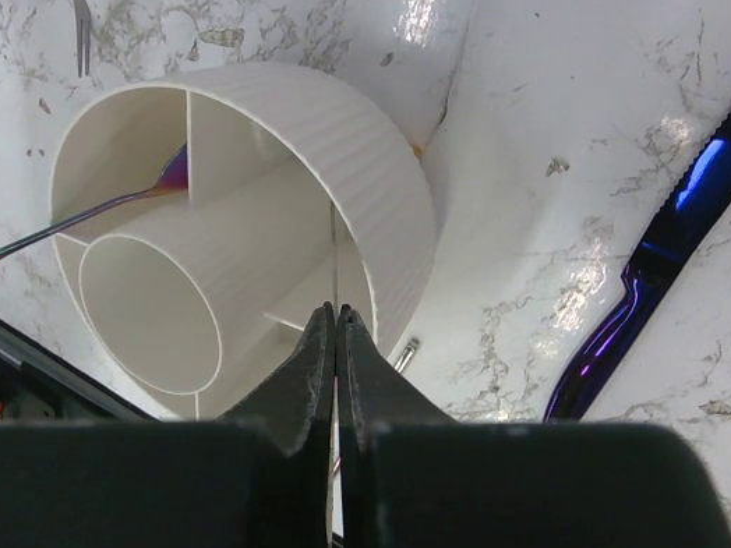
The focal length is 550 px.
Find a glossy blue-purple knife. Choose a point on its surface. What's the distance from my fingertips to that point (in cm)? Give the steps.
Where the fingertips would meet: pixel (337, 321), depth ≈ 14.9 cm
Glossy blue-purple knife: pixel (654, 280), depth ≈ 22.0 cm
Ahead = object depth − fingertip depth = 22.0 − 14.9 = 7.1 cm
Right of the fingertips ≈ 12.8 cm
Down from the fingertips ≈ -0.6 cm
Straight-line distance = √(ahead² + right² + down²) = √(7.1² + 12.8² + (-0.6)²) = 14.6 cm
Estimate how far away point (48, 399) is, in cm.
47.0
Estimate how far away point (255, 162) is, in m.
0.215
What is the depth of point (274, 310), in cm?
19.3
